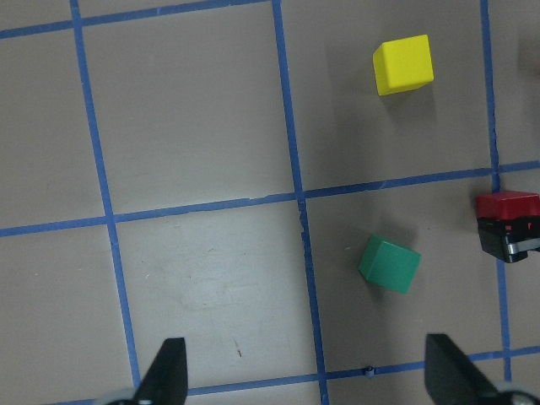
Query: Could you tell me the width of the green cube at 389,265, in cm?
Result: 6.1 centimetres
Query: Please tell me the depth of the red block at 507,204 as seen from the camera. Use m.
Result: 0.432 metres
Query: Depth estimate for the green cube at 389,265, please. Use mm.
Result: 451 millimetres
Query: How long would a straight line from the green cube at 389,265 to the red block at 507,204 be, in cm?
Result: 14.5 centimetres
